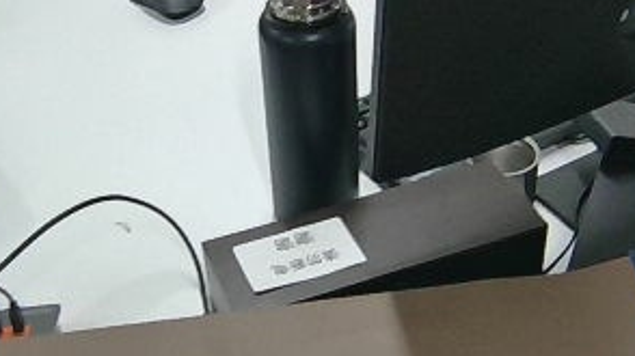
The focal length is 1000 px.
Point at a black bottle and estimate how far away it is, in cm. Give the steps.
Pixel: (307, 20)
Edge pixels: (265, 82), (355, 80)
Apparent size = √((355 - 265)² + (82 - 80)²) = 90 px
True size ≈ 6.5 cm
Depth = focal length × true size / apparent size = 1000 × 6.5 / 90 = 72.2 cm
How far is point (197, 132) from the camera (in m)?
0.907
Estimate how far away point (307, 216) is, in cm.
70.5
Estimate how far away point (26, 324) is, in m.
0.702
